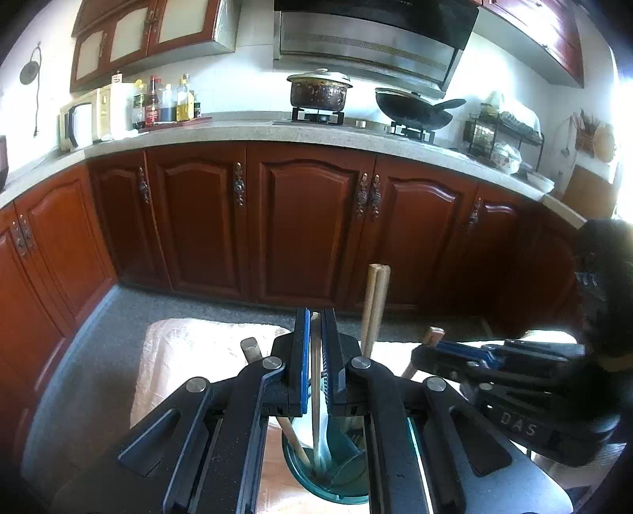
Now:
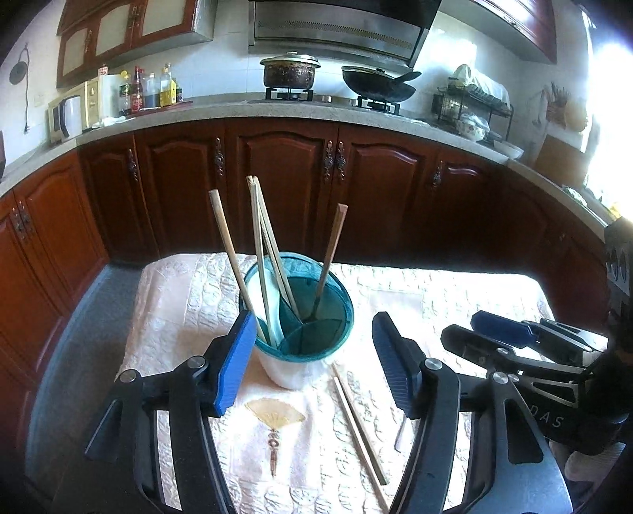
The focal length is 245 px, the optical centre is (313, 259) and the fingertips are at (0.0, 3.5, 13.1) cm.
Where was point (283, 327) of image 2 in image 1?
[333, 449]
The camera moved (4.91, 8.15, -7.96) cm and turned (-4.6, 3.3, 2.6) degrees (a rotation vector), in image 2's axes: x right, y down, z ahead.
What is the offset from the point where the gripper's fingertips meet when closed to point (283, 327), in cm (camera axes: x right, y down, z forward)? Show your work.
In image 1: (333, 449)
Lens distortion: too large to triangulate
Depth ≈ 28.0 cm
Right of the camera ≈ -3.5 cm
Down from the camera ≈ 8.1 cm
From the fingertips = (right, down, depth) - fingertips = (-3.5, 8.1, 28.0) - (0.0, 3.5, 13.1) = (-3.5, 4.6, 14.9) cm
Would closing now pinch that exact spot? no
